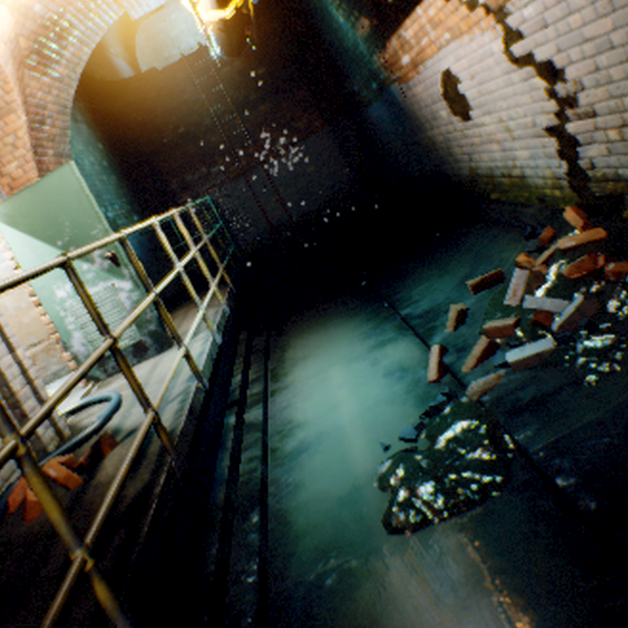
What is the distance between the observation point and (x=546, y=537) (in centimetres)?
313

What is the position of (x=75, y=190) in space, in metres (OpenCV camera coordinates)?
(-2.36, -1.23, 5.73)

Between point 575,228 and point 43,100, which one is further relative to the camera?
point 43,100

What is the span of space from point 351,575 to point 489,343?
2022mm

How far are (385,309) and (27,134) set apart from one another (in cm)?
455

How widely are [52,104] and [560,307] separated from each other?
20.0 feet

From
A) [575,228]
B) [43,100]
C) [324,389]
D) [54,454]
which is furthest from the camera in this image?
[43,100]

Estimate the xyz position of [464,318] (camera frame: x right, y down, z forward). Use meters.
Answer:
(1.28, 0.01, 5.55)

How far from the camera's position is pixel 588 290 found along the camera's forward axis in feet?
14.6

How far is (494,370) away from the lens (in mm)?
4550

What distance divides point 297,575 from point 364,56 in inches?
291

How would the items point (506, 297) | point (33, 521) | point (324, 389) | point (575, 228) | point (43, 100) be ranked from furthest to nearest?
point (43, 100), point (324, 389), point (506, 297), point (575, 228), point (33, 521)

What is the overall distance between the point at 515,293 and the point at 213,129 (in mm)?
8867

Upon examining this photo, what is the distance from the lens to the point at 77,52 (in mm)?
7171

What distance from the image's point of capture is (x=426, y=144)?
8189 millimetres

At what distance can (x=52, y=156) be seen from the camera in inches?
286

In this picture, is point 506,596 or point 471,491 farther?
point 471,491

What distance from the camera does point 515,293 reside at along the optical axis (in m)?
5.12

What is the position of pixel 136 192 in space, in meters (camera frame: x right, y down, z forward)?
(-3.58, -2.47, 11.81)

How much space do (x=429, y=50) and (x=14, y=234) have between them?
461 cm

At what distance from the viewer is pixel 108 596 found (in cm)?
215

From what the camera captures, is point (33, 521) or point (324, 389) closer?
point (33, 521)

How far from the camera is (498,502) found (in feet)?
11.5
